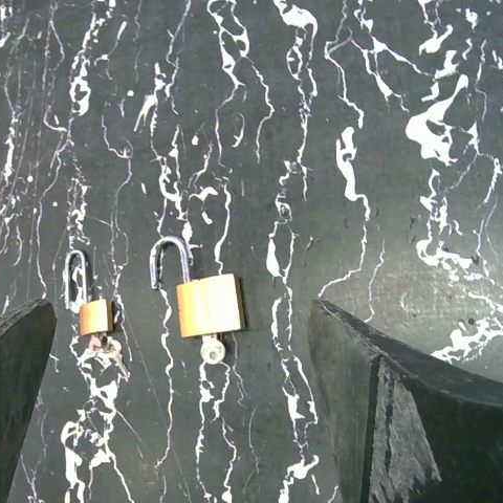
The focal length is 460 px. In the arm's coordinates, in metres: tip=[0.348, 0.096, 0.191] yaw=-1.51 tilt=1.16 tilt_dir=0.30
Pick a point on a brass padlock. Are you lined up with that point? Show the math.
Brass padlock: at (211, 296)
Where the gripper would land if it went straight down: (316, 334)
Gap right in the image ≈ -0.068 m
Gap up in the image ≈ 0.029 m
Image right, in the arm's axes = (cos(yaw), sin(yaw)) = (cos(-1.51), sin(-1.51)) = (0.061, -0.998)
Image up, in the arm's axes = (-sin(yaw), cos(yaw)) = (0.998, 0.061)
Move = gap right × image right + gap up × image up = -0.068 × (0.061, -0.998) + 0.029 × (0.998, 0.061) = (0.025, 0.070) m
New position = tip + move = (0.348, 0.096) + (0.025, 0.070) = (0.373, 0.166) m
Length of the move = √(0.025² + 0.070²) = 0.074 m
Lined up (within 0.02 m)? 0.074 ≥ 0.02, so no
